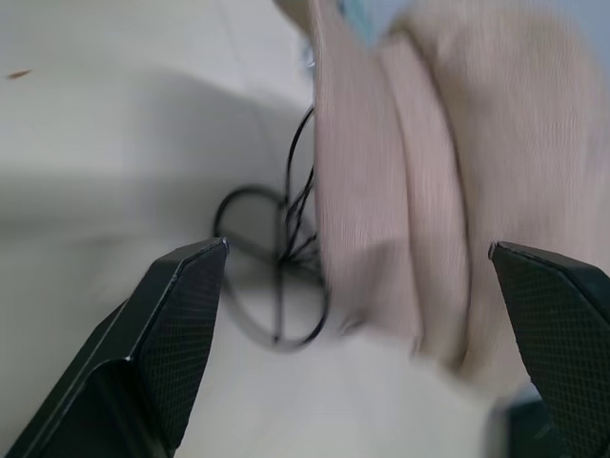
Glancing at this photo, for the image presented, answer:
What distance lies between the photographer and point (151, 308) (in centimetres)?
6.4

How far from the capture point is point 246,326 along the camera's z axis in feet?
0.760

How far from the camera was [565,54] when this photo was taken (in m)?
0.128

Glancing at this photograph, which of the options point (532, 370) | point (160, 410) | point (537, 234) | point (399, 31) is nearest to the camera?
point (160, 410)

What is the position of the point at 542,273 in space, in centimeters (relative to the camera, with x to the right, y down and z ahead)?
(5.2, 1.0, 7.9)

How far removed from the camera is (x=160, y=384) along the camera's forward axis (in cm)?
6.4

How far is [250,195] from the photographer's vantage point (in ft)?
0.936

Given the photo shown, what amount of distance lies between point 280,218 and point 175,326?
0.769 ft

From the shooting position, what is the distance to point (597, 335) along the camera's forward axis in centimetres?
6.4

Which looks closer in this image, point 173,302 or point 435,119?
point 173,302

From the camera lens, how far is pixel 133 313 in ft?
0.210

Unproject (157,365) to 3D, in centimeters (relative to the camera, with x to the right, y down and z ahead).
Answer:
(-2.4, 2.3, 6.3)

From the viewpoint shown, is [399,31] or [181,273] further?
[399,31]

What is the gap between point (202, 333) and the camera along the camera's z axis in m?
0.083

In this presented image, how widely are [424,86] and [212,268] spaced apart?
4.50 inches

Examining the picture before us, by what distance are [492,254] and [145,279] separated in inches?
3.54

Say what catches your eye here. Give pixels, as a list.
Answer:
- cap (419,190)

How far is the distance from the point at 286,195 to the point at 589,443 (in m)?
0.271
